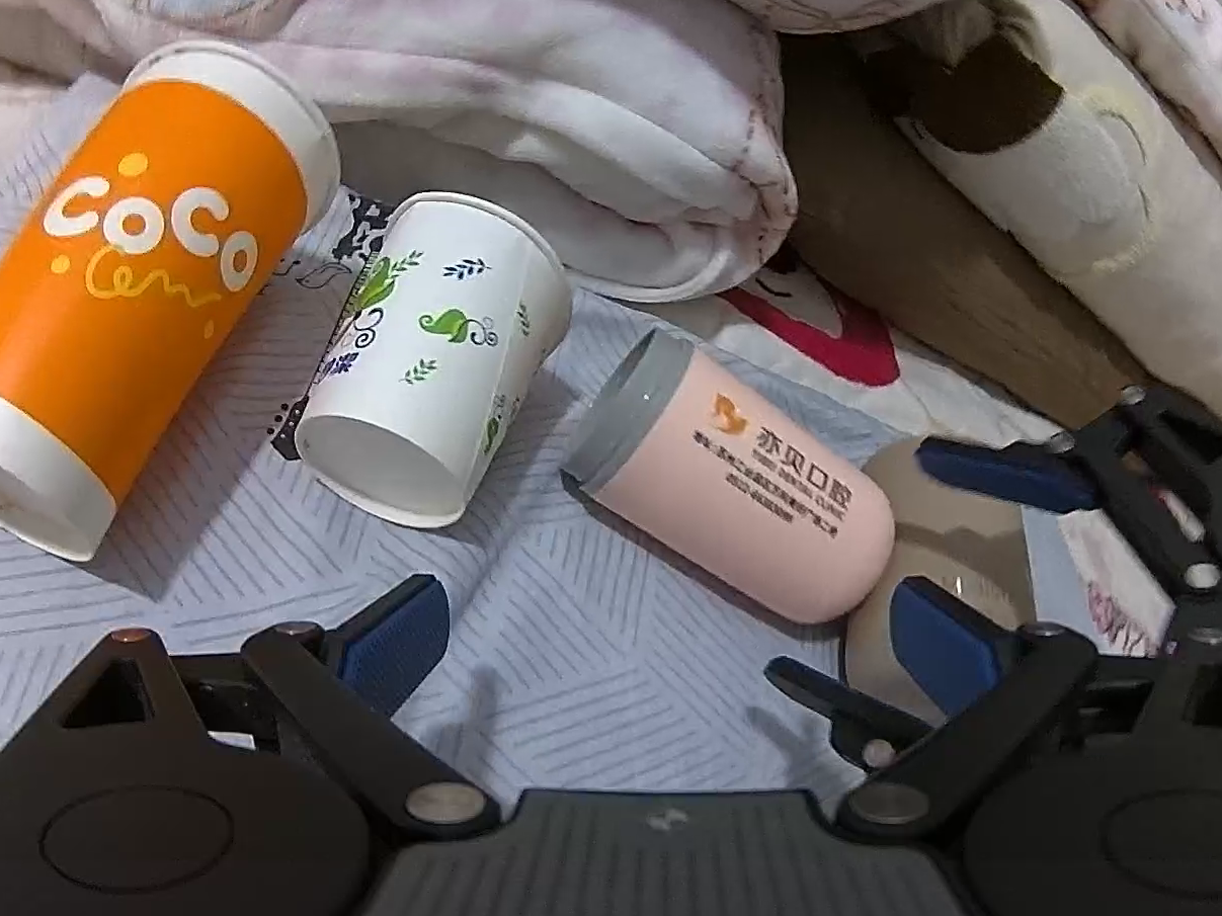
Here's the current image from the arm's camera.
If this photo were printed on thin paper and viewed from the front, which side would the orange COCO cup at (x=117, y=290) be on, left or right?
left

To decrease the gap between the white leaf-print paper cup at (x=441, y=361) and the orange COCO cup at (x=117, y=290) by moving only the white leaf-print paper cup at (x=441, y=361), do I sweep it left or right in the image?
left

